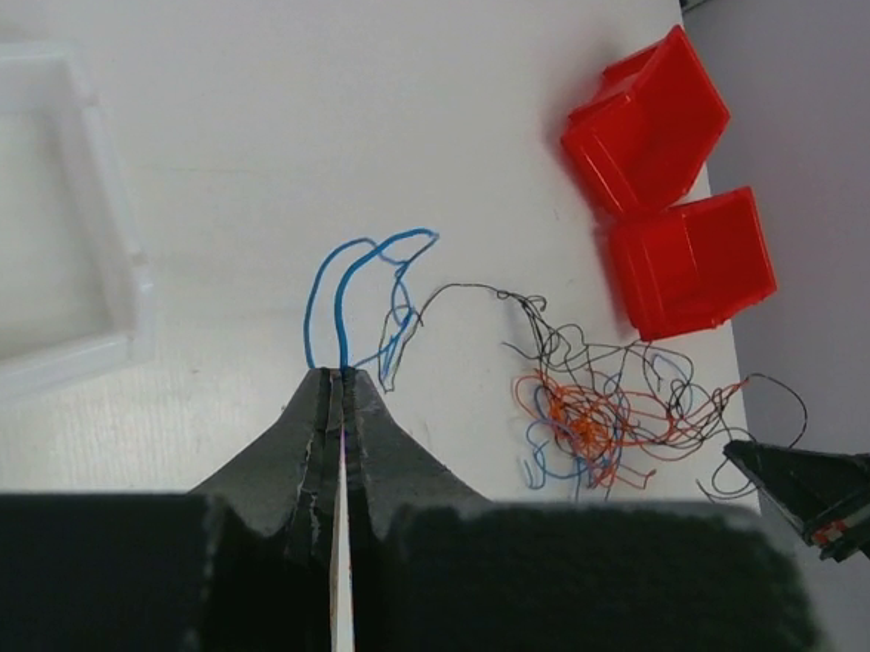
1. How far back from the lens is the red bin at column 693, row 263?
approximately 725 mm
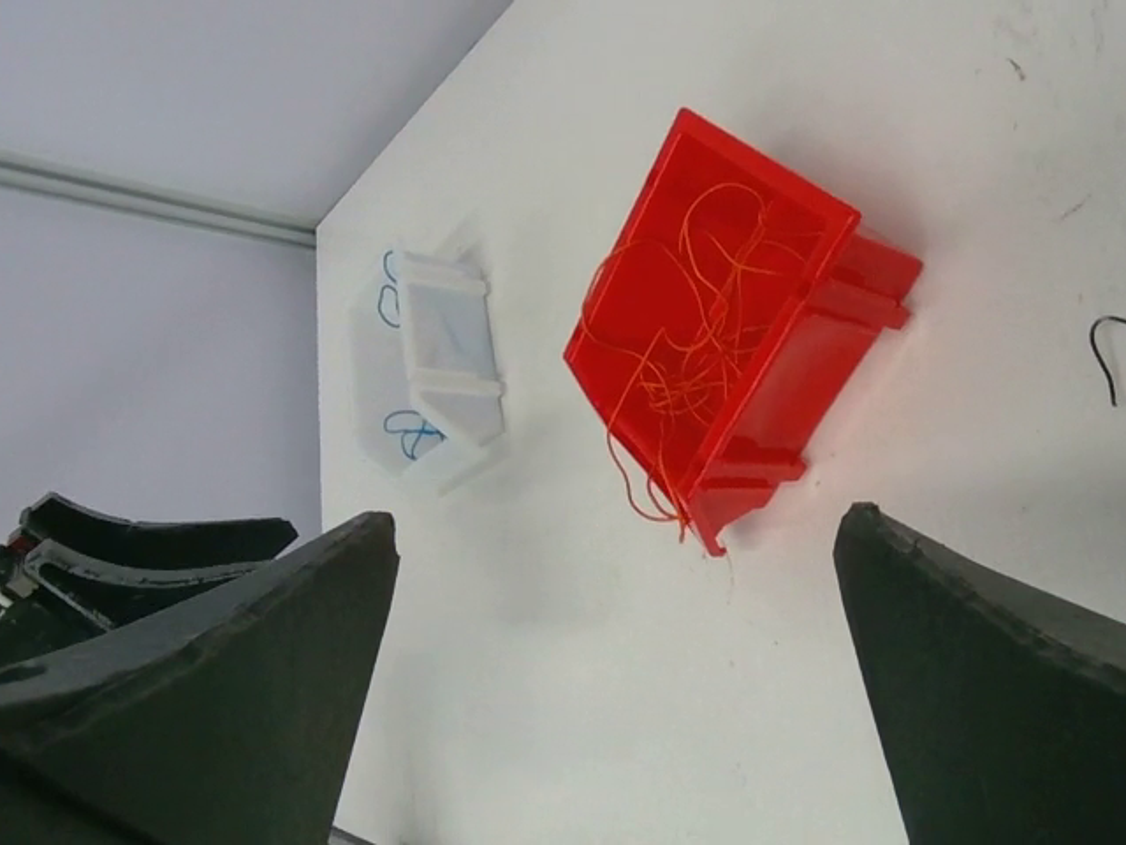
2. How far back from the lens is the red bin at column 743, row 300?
approximately 398 mm
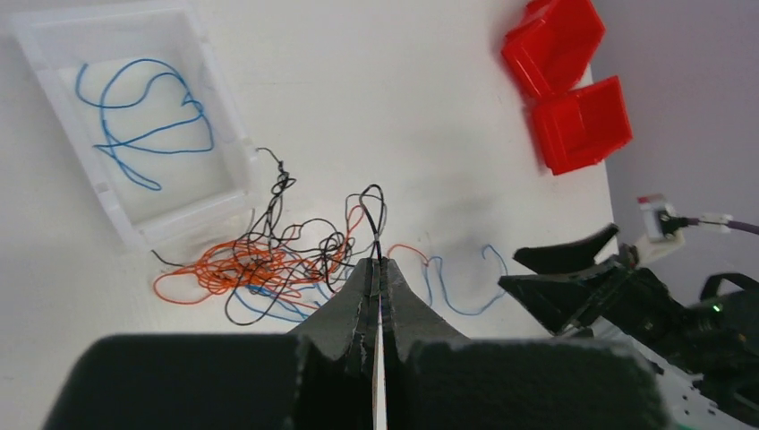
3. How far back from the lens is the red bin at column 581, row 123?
approximately 732 mm
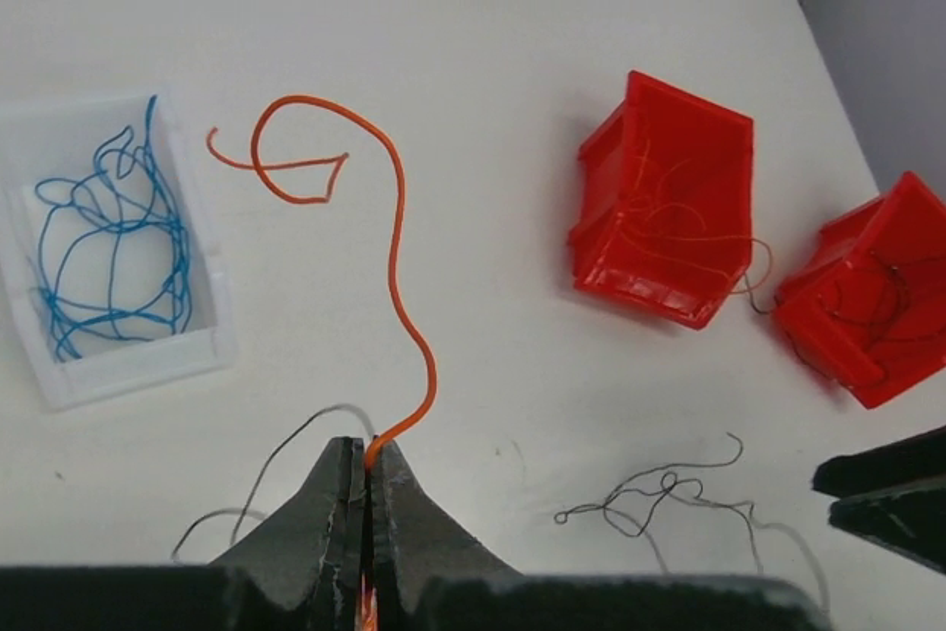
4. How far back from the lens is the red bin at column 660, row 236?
approximately 564 mm
